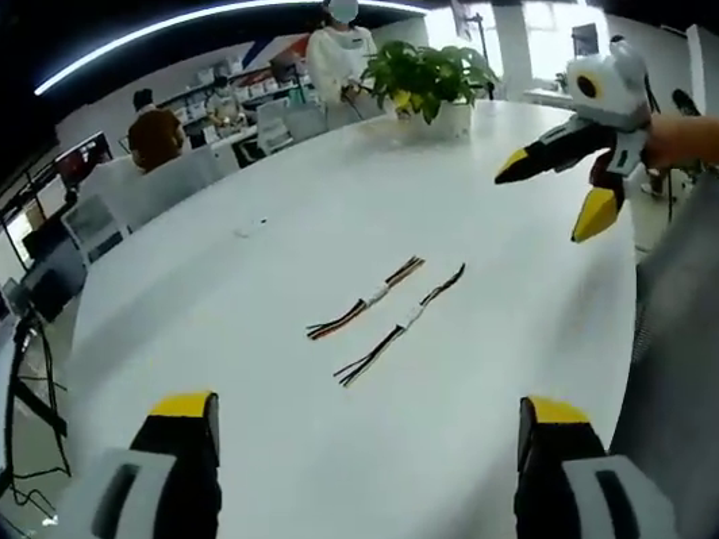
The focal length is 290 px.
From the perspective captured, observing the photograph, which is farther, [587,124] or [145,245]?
[145,245]

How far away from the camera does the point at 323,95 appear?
1412 millimetres

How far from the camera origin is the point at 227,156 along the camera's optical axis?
266.4 centimetres

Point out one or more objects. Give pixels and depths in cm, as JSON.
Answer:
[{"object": "white tabletop", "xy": [485, 201], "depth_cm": 42.8}]

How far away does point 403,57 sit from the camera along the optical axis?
0.62 meters

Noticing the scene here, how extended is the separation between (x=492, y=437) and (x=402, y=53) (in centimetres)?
86.1

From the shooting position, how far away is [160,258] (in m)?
0.54

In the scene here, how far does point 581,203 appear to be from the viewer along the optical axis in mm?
373

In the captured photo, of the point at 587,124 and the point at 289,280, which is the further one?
the point at 289,280

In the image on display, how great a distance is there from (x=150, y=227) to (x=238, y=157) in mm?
2389

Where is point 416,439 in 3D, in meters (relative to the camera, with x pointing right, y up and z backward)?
(0.041, -0.125, -0.180)

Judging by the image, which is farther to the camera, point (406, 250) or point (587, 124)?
point (406, 250)

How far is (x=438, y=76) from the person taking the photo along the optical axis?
2.040 ft

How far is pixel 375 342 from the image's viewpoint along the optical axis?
0.860 ft

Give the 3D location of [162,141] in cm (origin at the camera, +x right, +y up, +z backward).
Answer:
(-166.5, 105.8, -178.9)

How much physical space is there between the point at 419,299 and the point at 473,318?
0.06 meters

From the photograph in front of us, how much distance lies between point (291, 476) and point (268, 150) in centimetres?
309.9

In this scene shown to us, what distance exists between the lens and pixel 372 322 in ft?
0.93
